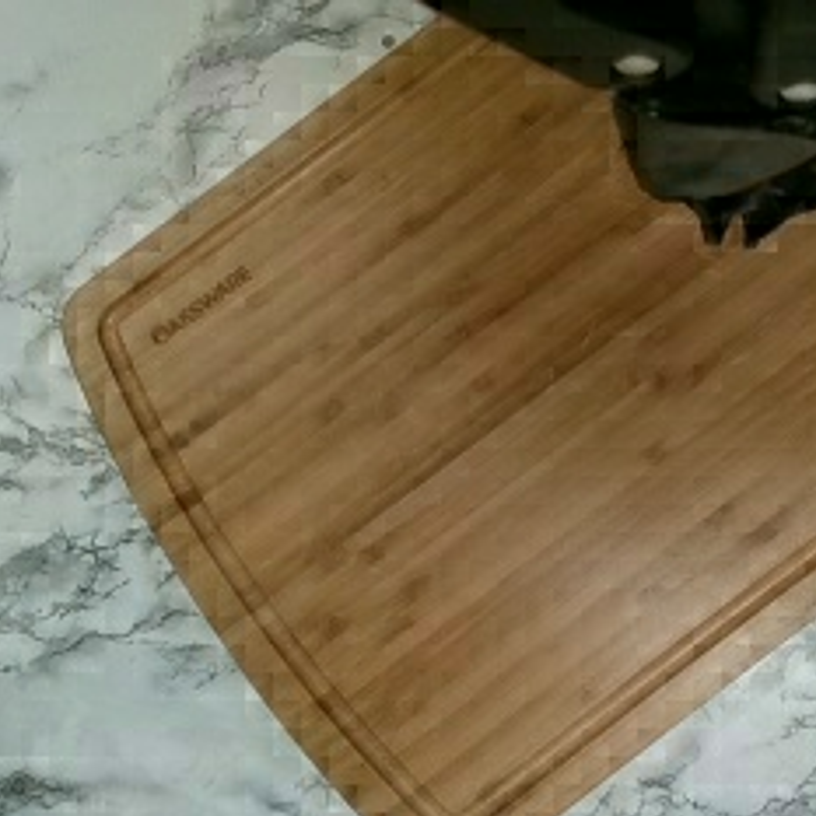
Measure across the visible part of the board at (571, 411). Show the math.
Real size ≈ 29.9 cm
Endpoints: (332, 99), (760, 658)
Apparent size = sqrt((760 - 332)^2 + (658 - 99)^2) = 704 px
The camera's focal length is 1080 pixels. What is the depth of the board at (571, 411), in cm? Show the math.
Distance from the camera = focal length * real size / apparent size = 1080 * 29.9 / 704 = 45.9 cm
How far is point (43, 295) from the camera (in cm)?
48.1
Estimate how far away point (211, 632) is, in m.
0.448
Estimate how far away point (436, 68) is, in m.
0.475
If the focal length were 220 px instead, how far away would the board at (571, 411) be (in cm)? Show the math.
Distance from the camera = focal length * real size / apparent size = 220 * 29.9 / 704 = 9.3 cm
